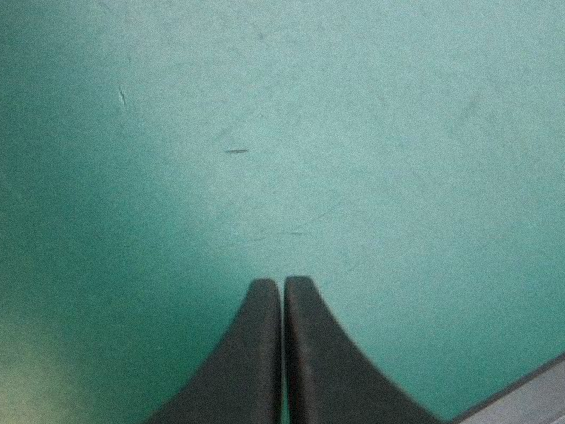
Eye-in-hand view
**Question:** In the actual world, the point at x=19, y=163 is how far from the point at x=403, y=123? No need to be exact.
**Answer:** Roughly 6 inches.

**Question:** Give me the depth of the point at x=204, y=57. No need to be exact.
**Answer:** Roughly 9 inches.

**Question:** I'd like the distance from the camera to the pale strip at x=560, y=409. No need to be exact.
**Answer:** Roughly 8 inches.

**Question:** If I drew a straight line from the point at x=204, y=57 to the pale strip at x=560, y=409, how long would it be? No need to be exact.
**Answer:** Roughly 8 inches.

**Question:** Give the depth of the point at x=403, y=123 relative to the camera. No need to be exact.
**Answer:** Roughly 9 inches.

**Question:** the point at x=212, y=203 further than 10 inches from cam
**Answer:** No.

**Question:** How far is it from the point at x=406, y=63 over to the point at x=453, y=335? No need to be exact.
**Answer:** Roughly 4 inches.

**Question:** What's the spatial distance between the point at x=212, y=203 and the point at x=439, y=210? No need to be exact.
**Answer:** Roughly 4 inches.

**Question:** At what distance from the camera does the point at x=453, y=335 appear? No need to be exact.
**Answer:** Roughly 8 inches.

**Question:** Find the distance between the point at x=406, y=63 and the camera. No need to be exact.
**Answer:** Roughly 9 inches.

